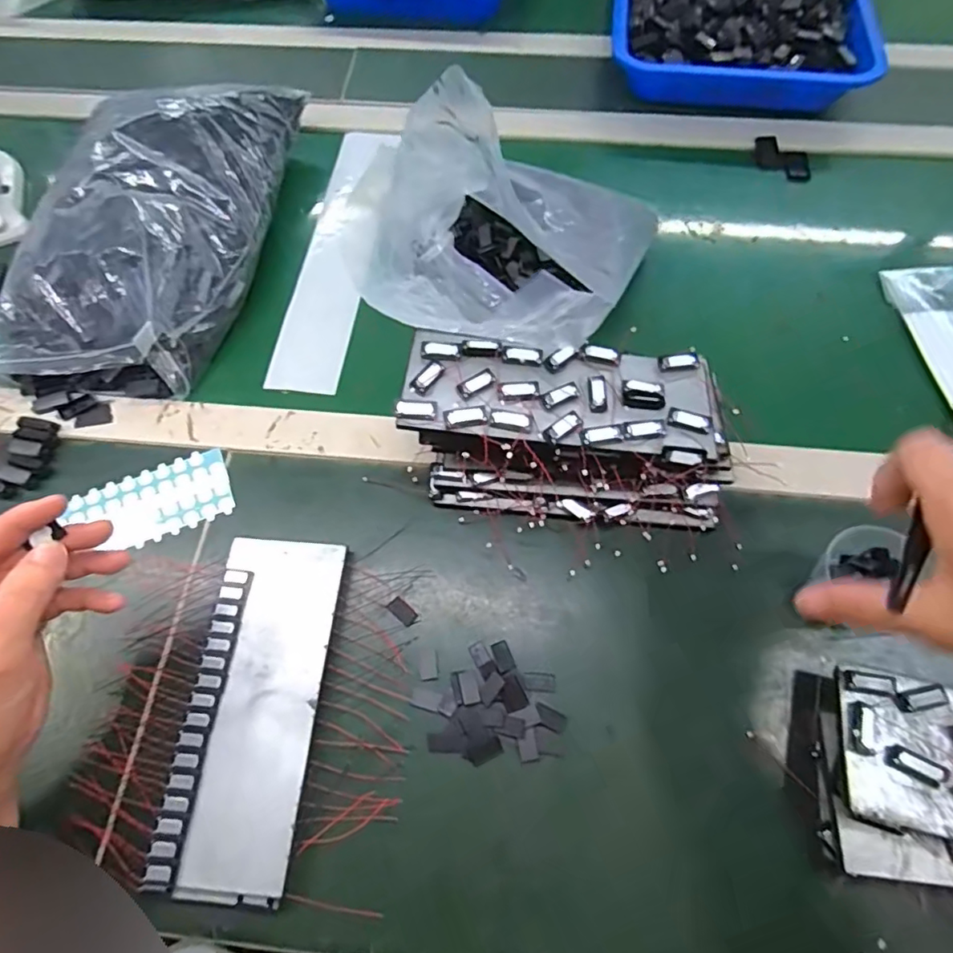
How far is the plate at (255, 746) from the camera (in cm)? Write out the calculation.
Endpoints: (279, 541), (210, 904)
Real size ≈ 23.5 cm
Size in the image = √((279 − 210)² + (904 − 541)²) = 369 px
Focal length ≈ 550 px
Depth = focal length × real size / size in the image = 550 × 23.5 / 369 = 35.0 cm
